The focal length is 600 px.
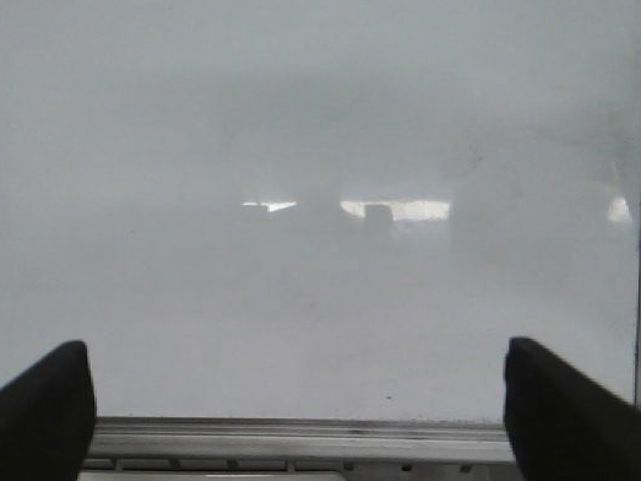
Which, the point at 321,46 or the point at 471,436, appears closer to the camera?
the point at 321,46

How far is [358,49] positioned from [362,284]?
11.0 cm

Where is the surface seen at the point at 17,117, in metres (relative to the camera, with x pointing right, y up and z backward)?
(-0.143, 0.058, -0.279)

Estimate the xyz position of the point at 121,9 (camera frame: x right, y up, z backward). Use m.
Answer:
(-0.092, 0.107, -0.273)

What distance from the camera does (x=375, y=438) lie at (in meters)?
0.298

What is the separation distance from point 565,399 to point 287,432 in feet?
0.738

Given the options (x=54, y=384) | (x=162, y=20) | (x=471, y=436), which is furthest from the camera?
(x=471, y=436)

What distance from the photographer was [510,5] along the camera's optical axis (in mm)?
273

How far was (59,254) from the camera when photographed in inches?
11.35

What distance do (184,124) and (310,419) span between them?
0.155 metres

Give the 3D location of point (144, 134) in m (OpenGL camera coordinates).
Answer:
(-0.084, 0.050, -0.281)

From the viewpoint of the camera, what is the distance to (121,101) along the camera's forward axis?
0.279 m

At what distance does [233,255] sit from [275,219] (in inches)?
1.06

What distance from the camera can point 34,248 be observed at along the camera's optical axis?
28.8cm

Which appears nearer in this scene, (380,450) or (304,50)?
(304,50)

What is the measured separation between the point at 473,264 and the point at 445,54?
99mm

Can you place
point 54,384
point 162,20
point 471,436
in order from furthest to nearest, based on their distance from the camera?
point 471,436, point 162,20, point 54,384

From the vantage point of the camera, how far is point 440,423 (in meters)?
0.299

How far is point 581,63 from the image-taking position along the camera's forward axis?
27.6 cm

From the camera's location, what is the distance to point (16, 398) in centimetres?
8.9

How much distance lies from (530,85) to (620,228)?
7.9 centimetres

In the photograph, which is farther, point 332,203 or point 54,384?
point 332,203

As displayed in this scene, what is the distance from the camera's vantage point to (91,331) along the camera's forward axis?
11.56 inches
